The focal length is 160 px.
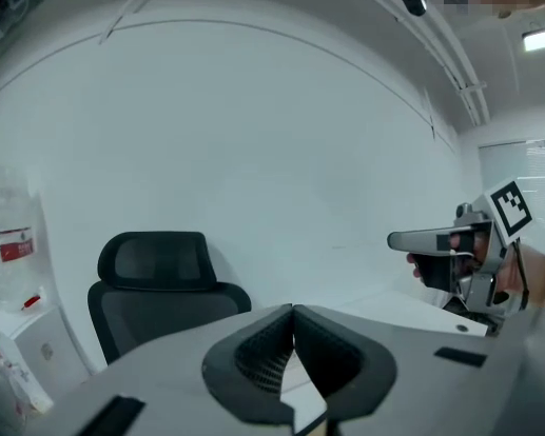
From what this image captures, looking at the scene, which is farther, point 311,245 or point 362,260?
point 362,260

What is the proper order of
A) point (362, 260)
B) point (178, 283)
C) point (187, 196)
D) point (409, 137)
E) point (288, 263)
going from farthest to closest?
point (409, 137)
point (362, 260)
point (288, 263)
point (187, 196)
point (178, 283)

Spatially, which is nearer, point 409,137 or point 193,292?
point 193,292

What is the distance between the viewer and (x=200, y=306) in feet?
1.375

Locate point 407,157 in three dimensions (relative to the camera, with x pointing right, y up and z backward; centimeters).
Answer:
(89.0, 42.2, -81.4)

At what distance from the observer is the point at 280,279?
0.609 meters

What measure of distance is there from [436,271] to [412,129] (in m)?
1.303

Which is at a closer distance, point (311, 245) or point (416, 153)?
point (311, 245)

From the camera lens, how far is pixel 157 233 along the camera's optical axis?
0.464 m

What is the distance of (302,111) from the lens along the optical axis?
23.75 inches

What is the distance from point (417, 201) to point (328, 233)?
2.725 feet

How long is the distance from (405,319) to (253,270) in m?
0.723

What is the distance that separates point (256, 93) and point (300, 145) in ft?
0.921

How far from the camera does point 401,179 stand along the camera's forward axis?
0.794 m

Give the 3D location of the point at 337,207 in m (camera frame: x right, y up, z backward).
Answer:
(0.289, 0.046, -0.669)

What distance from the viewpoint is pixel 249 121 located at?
551 mm

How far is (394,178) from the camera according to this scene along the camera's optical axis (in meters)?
0.775

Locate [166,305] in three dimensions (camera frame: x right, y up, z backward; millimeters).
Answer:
(-322, -255, -397)

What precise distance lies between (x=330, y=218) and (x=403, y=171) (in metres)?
0.667

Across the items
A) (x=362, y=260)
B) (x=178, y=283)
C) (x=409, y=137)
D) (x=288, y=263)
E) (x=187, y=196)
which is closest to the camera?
(x=178, y=283)

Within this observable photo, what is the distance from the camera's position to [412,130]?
837mm

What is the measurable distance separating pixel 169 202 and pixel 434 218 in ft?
5.844

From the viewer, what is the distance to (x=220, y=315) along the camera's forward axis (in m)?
0.425
